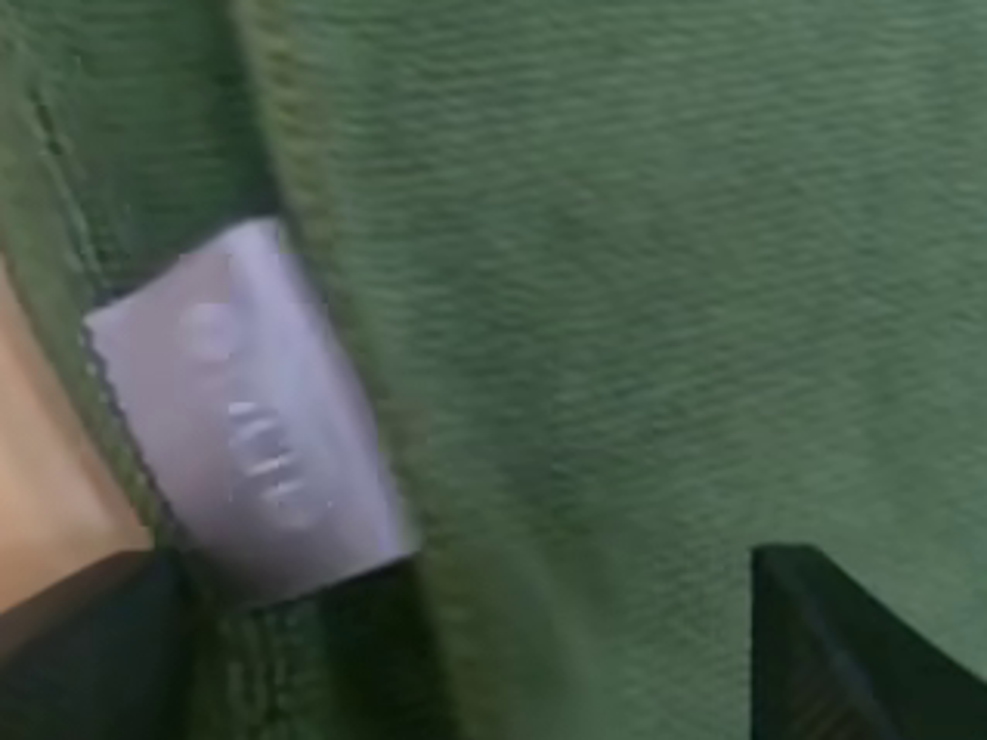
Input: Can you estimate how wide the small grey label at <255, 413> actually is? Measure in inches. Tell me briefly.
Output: The small grey label at <255, 413> is approximately 0.9 inches in width.
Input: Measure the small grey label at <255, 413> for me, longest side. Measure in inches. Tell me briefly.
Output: The maximum extent of the small grey label at <255, 413> is roughly 1.4 inches.
